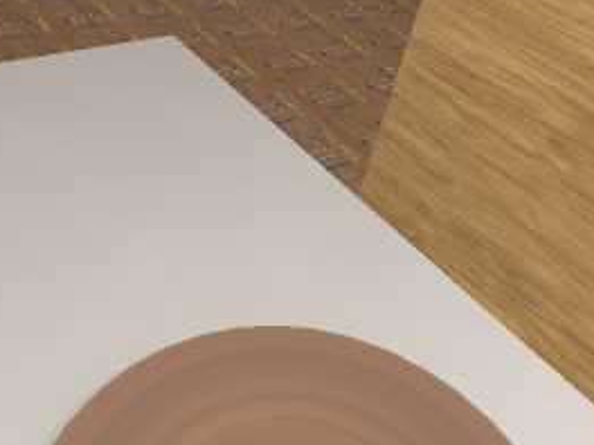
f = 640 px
So how far away from us is the surface at column 5, row 266 in this picture, in cm? Round it. Reply in plain English.
Answer:
Around 30 centimeters.
Next: the surface at column 250, row 398 or the surface at column 57, row 174, which is closer to the camera? Reply in plain English.
Answer:
Closer: the surface at column 250, row 398
The surface at column 275, row 241 is how far from the camera, in cm? Round it. Reply in plain English.
Answer:
35 centimeters from the camera.
how far the surface at column 275, row 241 from the surface at column 250, row 398
Answer in cm. Round it. Reply in plain English.
Answer:
Roughly 11 centimeters in a straight line.
